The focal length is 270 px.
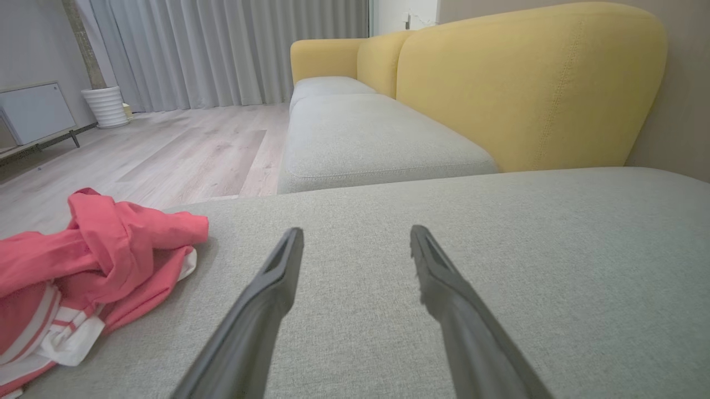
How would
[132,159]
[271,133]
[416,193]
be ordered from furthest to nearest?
[271,133], [132,159], [416,193]

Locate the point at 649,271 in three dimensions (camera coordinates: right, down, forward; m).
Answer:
(0.307, 0.062, 0.267)

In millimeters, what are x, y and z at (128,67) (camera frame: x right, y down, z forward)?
(-2719, -1730, 3105)

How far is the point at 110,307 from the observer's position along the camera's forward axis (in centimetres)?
23.3

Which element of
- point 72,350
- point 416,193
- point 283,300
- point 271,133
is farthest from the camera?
point 271,133

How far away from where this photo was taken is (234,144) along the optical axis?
2.03 meters

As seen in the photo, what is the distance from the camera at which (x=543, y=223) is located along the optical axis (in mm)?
342

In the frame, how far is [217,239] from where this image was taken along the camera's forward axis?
34.4 cm

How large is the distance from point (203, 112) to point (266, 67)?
962 mm

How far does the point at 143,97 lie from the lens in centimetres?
328.9

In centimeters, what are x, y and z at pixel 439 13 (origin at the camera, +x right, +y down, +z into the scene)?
(51.8, -123.3, 164.3)

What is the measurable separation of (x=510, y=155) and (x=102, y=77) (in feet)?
12.09

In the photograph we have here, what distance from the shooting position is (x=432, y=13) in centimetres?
171.1

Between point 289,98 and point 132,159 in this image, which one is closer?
point 132,159

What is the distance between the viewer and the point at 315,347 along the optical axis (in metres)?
0.21

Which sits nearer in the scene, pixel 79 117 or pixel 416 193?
pixel 416 193

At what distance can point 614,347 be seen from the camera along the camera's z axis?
205 millimetres

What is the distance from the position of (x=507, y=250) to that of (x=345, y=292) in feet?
0.61

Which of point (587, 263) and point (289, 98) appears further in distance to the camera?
point (289, 98)

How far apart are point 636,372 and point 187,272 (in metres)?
0.40

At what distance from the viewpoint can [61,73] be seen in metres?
2.28

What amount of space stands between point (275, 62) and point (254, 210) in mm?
3644

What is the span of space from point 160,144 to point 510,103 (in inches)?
93.76
